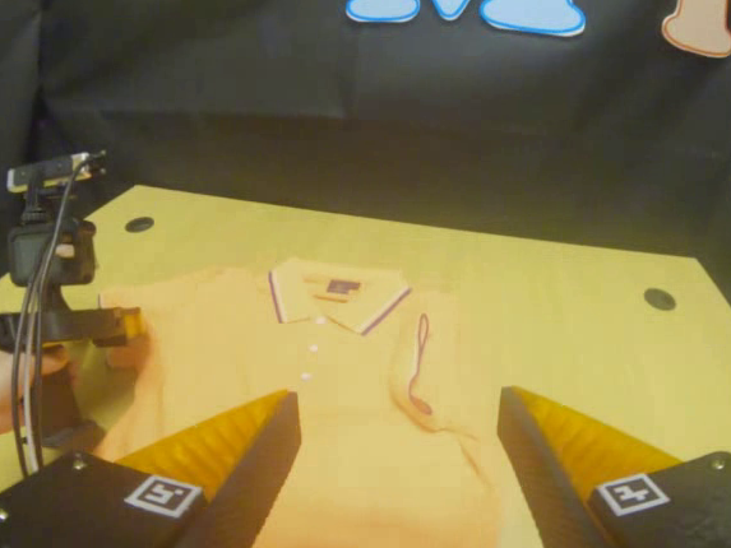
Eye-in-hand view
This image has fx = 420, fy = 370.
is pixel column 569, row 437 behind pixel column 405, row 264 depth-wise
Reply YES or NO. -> NO.
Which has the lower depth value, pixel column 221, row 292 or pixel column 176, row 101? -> Pixel column 221, row 292.
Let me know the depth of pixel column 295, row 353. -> 407 mm.
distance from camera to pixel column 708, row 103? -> 402 mm.
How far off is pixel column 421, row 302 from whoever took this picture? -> 477 mm.
